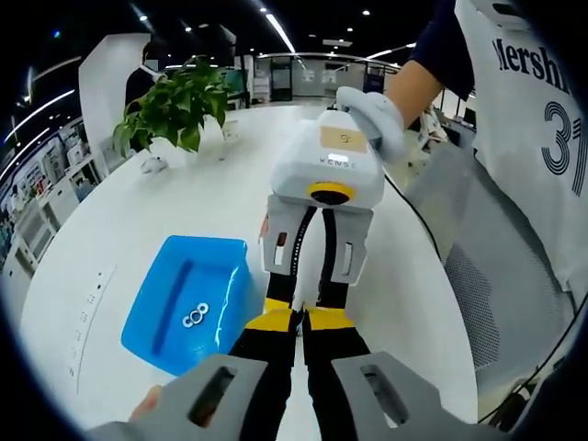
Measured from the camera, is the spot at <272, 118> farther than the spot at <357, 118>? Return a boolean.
true

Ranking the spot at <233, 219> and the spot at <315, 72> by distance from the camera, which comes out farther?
spot at <315, 72>

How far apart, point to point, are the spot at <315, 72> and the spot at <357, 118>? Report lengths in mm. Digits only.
6635

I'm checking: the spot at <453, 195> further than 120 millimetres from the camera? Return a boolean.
true

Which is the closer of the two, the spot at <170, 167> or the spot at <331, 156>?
spot at <331, 156>

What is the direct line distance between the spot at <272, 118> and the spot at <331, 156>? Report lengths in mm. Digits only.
1101

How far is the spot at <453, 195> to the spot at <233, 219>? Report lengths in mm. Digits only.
412

